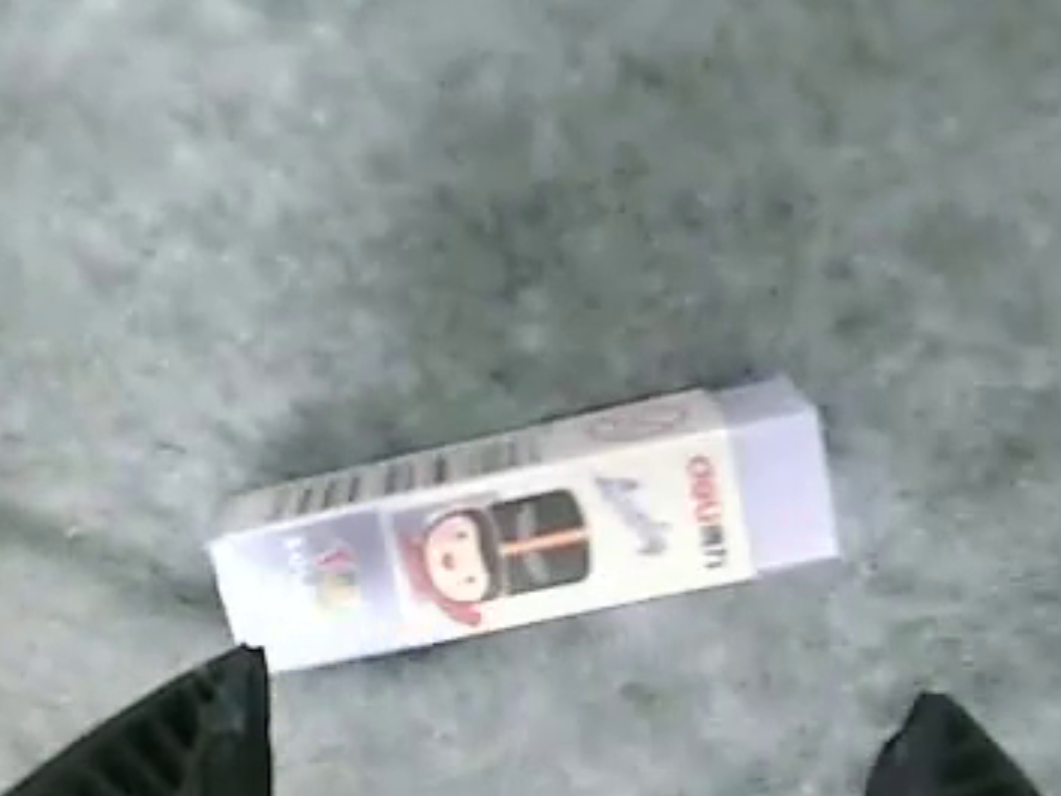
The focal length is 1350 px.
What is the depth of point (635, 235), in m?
0.141
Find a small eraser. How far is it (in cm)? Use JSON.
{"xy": [671, 494], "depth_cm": 14.1}
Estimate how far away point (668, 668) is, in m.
0.158
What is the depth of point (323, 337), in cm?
14.7
